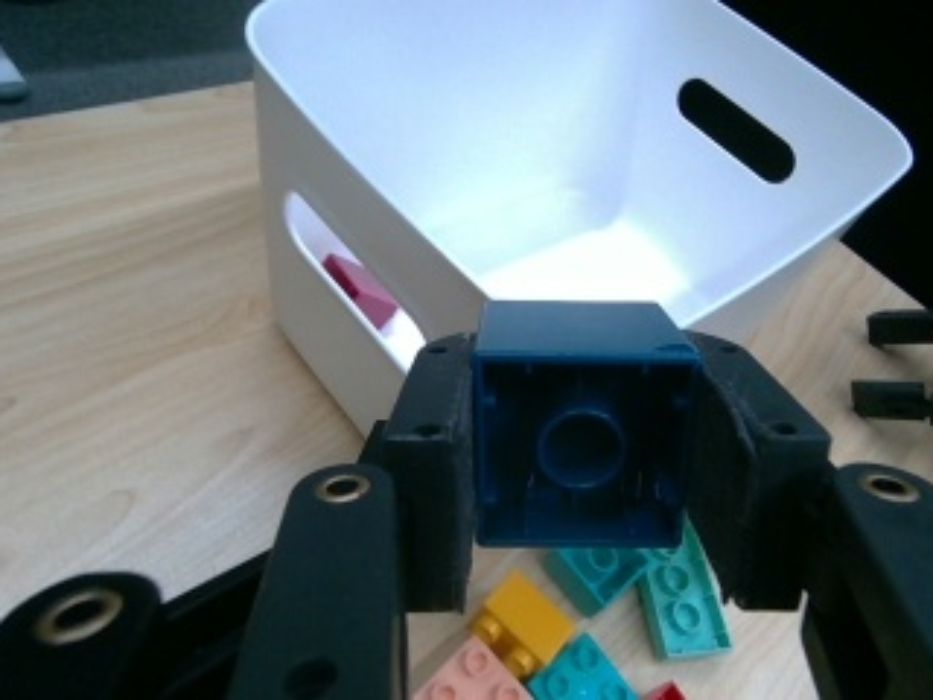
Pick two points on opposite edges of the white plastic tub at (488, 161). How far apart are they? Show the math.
Real size ≈ 28.0 cm
Edges: (265, 220), (907, 159)
Size in the image = √((907 − 265)² + (220 − 159)²) = 645 px
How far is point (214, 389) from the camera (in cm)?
28.3
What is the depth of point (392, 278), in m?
0.188
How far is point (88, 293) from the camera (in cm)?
29.4
